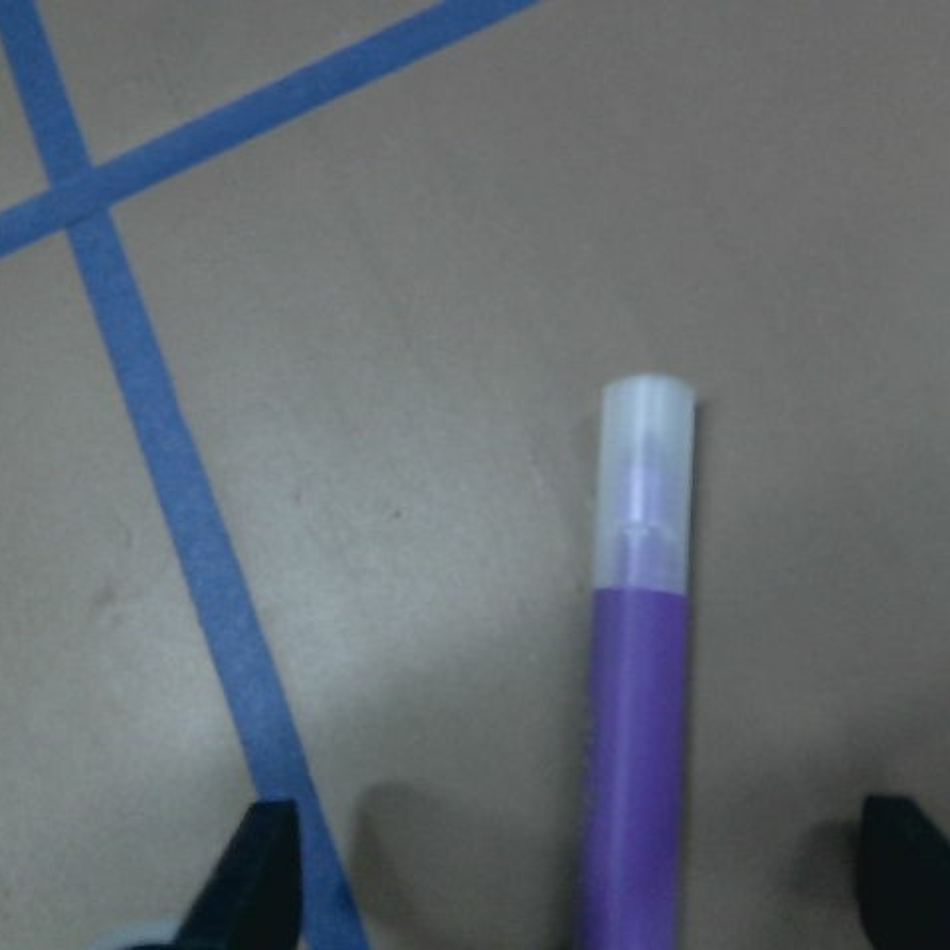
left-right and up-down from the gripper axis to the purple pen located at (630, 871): 0.6 cm right; 0.2 cm down.
